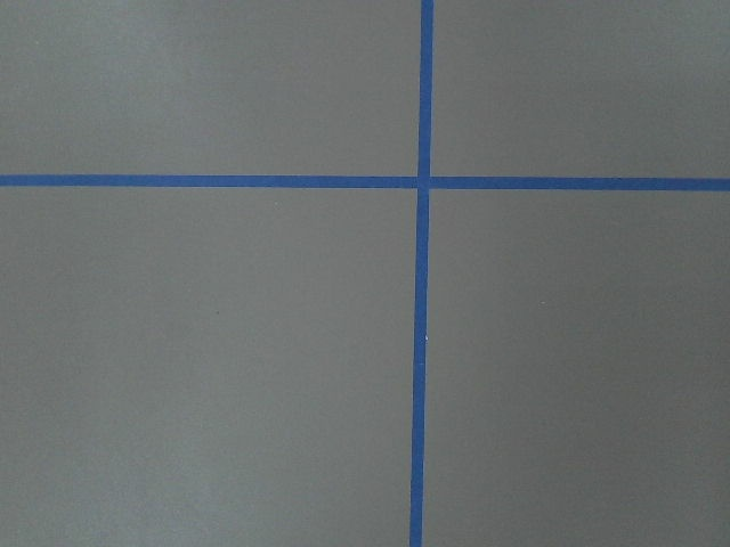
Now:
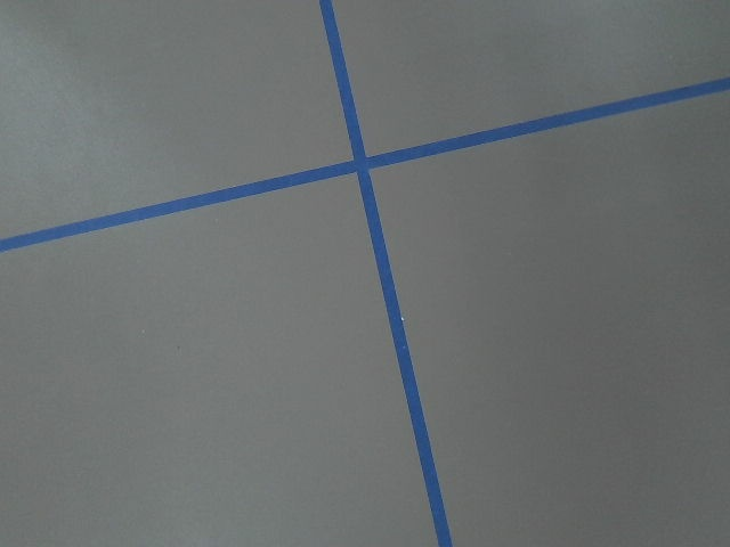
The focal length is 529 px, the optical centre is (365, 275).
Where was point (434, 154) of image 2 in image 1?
[496, 188]
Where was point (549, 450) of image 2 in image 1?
[530, 488]
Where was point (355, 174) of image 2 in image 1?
[415, 190]
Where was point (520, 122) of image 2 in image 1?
[590, 176]
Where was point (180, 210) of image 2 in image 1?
[244, 186]
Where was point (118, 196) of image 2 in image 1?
[189, 159]
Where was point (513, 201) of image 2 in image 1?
[561, 252]
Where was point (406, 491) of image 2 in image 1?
[392, 490]
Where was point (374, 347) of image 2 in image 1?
[394, 356]
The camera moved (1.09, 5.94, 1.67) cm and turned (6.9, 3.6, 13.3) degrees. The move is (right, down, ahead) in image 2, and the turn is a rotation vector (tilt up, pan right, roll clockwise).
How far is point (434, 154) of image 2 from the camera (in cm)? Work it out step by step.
Match in image 1: (496, 188)
Lens distortion: small
With the camera's turn undone = (496, 188) rotated by (-6.9, -3.6, -13.3) degrees = (444, 229)
Disparity in y = 229 - 154 = 75 px
Pixels from centre = 229 - 275 = -46 px
Depth = (focal length * move down - pixels from centre * move ahead) / disparity = (529 * 5.94 - (-46) * 1.67) / 75 = (3142.26 - (-76.82)) / 75 = 3219.08 / 75 = 42.9 cm
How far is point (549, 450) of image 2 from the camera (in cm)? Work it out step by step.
Match in image 1: (530, 488)
Lens distortion: small
With the camera's turn undone = (530, 488) rotated by (-6.9, -3.6, -13.3) degrees = (555, 518)
Disparity in y = 518 - 450 = 68 px
Pixels from centre = 518 - 275 = 243 px
Depth = (focal length * move down - pixels from centre * move ahead) / disparity = (529 * 5.94 - 243 * 1.67) / 68 = (3142.26 - 405.81) / 68 = 2736.45 / 68 = 40.2 cm
